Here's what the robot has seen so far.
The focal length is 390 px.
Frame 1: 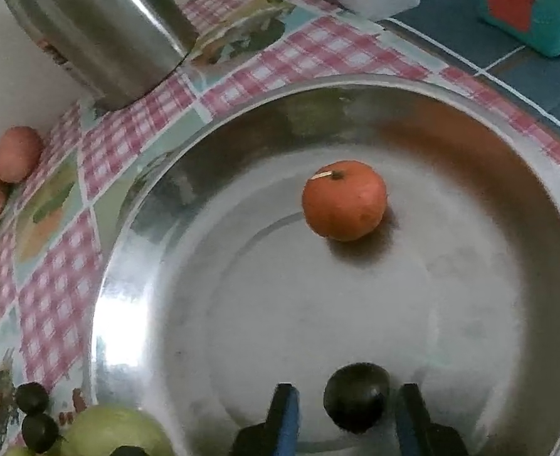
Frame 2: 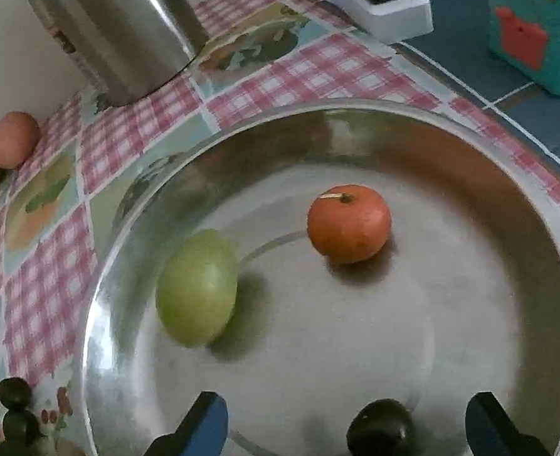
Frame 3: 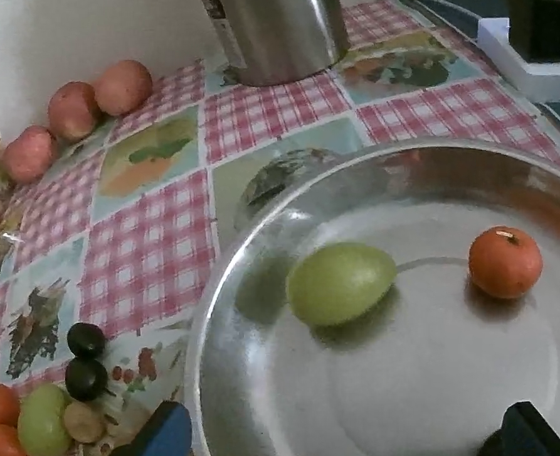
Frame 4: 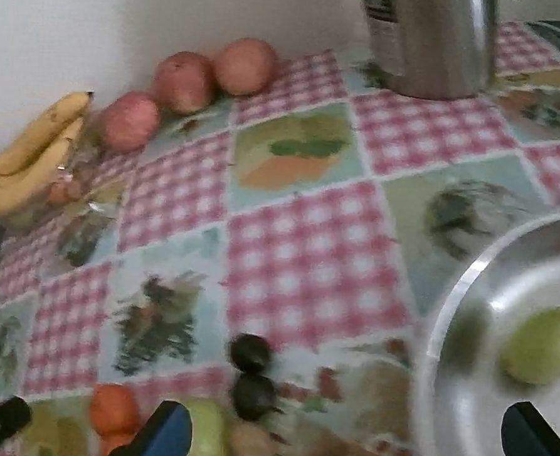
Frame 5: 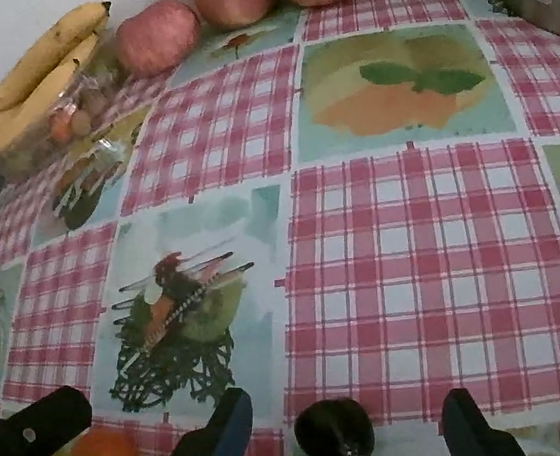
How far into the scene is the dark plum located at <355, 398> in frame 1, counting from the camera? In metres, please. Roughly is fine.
Maybe 0.12 m.
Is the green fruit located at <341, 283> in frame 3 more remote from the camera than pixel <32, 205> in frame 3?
No
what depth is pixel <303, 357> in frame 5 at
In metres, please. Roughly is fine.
0.15 m, roughly.
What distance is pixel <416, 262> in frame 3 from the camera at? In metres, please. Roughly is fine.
Looks like 0.20 m.
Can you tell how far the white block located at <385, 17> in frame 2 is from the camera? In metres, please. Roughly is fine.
About 0.25 m.
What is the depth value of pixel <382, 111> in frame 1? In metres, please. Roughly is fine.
Depth: 0.18 m.
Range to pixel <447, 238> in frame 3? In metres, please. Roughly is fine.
I'd say 0.20 m.
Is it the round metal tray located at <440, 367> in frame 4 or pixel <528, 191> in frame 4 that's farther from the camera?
Pixel <528, 191> in frame 4 is farther.
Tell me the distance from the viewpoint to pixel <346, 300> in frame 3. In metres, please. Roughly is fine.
0.17 m or so.
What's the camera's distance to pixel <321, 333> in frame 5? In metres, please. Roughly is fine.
Somewhere near 0.15 m.
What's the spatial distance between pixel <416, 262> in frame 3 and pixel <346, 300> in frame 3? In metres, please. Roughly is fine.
The distance is about 0.06 m.
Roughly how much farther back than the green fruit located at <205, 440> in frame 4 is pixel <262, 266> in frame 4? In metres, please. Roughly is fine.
About 0.09 m further away.
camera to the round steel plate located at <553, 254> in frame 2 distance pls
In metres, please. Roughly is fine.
0.12 m.
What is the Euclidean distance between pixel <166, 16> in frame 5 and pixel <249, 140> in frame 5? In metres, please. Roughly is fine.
Around 0.18 m.
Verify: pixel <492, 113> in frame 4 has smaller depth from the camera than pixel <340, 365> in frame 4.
No
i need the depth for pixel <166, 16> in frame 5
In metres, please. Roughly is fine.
I'd say 0.30 m.
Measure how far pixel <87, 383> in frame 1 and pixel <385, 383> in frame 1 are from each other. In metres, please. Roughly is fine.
About 0.15 m, straight-line.
